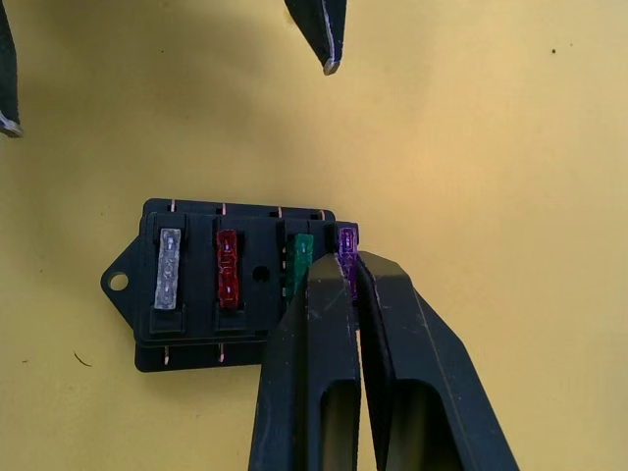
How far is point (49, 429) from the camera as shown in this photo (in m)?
0.107

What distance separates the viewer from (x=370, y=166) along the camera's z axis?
15.2 cm

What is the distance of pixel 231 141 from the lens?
141 millimetres

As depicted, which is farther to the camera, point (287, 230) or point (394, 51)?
point (394, 51)

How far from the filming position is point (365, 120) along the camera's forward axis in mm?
157

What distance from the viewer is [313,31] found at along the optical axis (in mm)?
100

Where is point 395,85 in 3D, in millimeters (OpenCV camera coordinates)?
(35, -64, 165)

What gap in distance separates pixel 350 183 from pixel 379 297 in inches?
3.18

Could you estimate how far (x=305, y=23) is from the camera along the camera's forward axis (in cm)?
10.2

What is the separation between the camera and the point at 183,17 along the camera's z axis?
147 mm

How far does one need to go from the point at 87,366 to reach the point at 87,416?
0.014 meters

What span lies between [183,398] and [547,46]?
22.9 cm

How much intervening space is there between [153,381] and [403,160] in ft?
0.396

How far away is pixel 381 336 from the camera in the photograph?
6.7cm

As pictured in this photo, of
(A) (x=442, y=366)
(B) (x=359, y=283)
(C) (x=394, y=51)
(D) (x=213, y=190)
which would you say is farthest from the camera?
(C) (x=394, y=51)

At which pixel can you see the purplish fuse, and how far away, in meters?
(345, 242), 0.110 meters

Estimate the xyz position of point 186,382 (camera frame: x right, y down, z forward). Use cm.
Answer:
(-3.9, 4.6, 11.7)

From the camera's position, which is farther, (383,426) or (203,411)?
(203,411)
